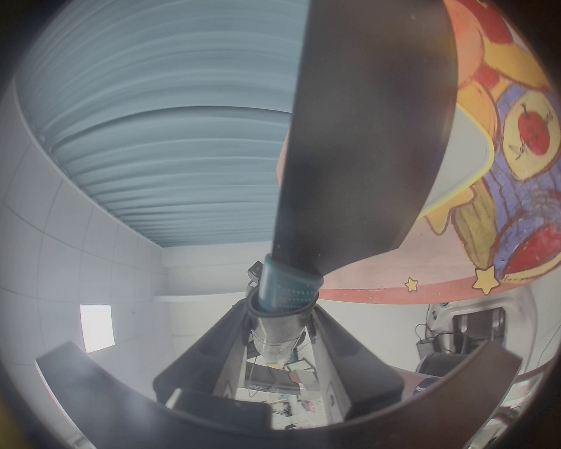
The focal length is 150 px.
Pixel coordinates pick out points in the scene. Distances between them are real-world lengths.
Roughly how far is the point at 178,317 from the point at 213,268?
4.782ft

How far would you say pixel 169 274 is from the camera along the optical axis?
113.67 inches

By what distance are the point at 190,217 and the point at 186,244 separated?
4.372 feet

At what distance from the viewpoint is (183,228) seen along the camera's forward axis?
7.449 feet

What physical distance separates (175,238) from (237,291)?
1.725 m

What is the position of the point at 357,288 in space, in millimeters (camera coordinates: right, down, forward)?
(139, 115, 244)

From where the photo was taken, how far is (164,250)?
9.630ft

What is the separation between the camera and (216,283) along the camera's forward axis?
3102 mm

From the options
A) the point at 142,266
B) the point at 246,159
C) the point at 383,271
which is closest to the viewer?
the point at 383,271

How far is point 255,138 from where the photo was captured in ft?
3.388

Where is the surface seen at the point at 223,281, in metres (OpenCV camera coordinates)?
(-1.277, 1.283, 3.145)

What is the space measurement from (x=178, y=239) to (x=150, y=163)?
2.068 m

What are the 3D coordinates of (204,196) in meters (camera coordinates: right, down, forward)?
(-0.872, -0.324, 1.611)

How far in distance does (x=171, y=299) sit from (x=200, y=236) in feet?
4.901

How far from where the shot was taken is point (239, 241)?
3.261 m

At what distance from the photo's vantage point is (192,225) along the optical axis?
2.214 m

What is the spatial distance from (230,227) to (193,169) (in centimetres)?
141.6

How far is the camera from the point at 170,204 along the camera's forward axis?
1605mm

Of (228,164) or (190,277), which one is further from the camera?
(190,277)

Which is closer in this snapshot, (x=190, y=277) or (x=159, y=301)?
(x=159, y=301)

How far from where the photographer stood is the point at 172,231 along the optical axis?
89.43 inches

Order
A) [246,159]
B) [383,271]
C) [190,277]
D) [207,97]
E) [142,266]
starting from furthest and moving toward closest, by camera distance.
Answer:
[190,277] > [142,266] > [246,159] > [207,97] > [383,271]

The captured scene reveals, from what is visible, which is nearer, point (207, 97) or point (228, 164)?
point (207, 97)
